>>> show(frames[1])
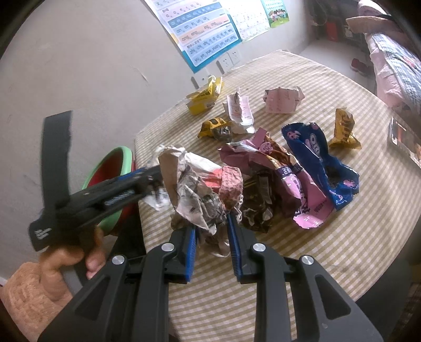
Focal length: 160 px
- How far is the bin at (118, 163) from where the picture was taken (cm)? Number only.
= 42.1
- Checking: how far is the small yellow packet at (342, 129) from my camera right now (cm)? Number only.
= 15.9
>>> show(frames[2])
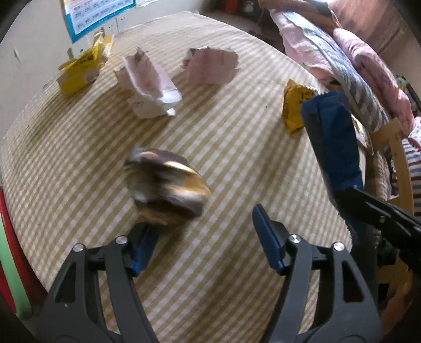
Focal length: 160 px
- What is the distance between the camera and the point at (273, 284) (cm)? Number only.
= 11.4
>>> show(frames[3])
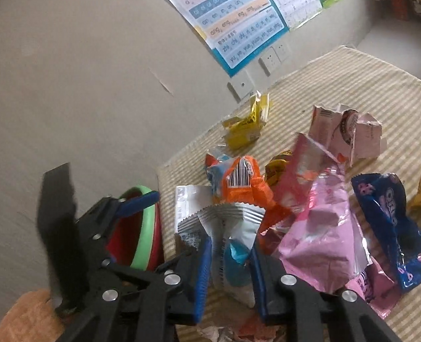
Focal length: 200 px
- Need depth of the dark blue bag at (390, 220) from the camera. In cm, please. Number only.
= 12.3
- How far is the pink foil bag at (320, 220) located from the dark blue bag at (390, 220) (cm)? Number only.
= 8.8
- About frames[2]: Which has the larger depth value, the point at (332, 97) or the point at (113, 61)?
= point at (113, 61)
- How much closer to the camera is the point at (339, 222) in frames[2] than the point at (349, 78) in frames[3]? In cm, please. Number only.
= 13.0
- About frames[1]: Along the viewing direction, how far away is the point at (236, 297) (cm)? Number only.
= 15.3
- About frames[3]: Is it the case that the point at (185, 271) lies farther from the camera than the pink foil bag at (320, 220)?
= no
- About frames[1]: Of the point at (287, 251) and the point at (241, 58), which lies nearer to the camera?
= point at (287, 251)
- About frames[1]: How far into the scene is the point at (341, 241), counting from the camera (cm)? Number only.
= 13.1
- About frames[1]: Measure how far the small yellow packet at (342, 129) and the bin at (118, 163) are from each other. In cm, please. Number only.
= 52.4
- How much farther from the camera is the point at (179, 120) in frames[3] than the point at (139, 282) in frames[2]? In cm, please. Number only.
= 54.2
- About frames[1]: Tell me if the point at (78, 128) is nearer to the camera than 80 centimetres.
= yes
